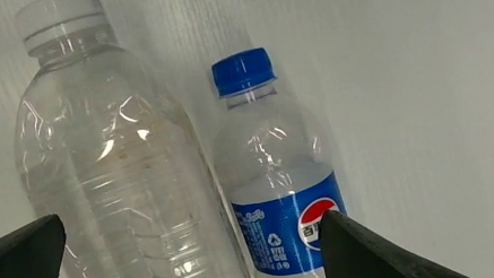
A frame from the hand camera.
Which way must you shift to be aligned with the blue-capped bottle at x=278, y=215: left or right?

Right, I think.

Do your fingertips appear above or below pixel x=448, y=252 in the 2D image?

In the 2D image, the fingertips are above pixel x=448, y=252.

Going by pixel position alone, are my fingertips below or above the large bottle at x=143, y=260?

In the image, the fingertips are above the large bottle at x=143, y=260.

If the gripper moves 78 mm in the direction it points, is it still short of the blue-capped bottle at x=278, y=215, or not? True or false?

false

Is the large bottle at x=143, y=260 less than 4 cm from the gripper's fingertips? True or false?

false

